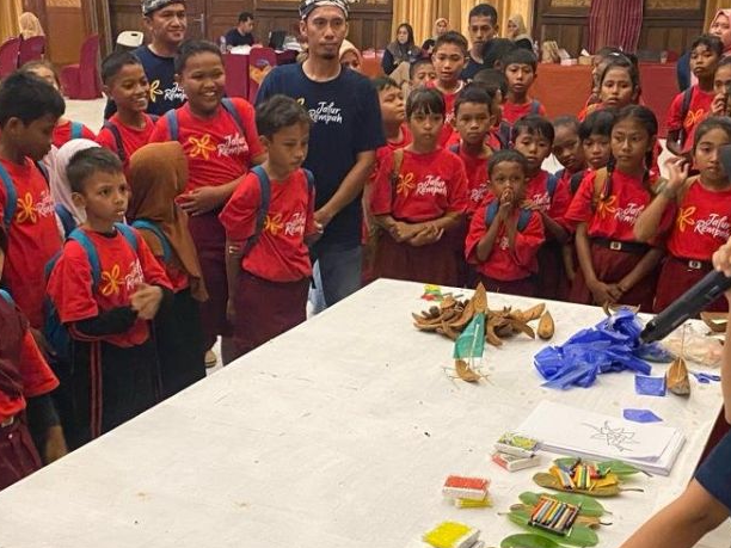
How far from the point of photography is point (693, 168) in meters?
4.08

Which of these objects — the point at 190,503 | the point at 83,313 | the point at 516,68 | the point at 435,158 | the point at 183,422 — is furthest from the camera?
the point at 516,68

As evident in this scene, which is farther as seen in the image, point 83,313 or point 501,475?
point 83,313

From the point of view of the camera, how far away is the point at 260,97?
12.5ft

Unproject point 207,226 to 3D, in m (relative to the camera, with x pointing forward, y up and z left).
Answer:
(3.64, 0.17, 0.58)

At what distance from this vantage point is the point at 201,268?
365cm

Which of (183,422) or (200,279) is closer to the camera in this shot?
(183,422)

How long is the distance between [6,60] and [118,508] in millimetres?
10329

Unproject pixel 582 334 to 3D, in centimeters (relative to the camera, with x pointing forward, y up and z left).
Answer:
(276, -17, -61)

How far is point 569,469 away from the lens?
77.5 inches

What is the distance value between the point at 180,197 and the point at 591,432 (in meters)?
1.86

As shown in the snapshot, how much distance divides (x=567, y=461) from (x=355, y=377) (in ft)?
2.20

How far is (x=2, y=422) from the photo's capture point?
7.49ft

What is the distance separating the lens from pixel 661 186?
358 centimetres

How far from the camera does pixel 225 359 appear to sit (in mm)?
4003

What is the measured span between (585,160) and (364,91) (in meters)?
1.04

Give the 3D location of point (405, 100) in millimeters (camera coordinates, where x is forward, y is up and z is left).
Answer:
(4446, 760, -176)

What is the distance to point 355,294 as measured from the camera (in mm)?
3282

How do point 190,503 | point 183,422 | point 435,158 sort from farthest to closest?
point 435,158 → point 183,422 → point 190,503

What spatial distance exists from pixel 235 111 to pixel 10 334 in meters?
1.62

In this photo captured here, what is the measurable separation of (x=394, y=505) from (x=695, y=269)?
6.65ft

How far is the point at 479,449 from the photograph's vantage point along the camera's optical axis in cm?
209

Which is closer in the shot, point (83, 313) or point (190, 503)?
point (190, 503)
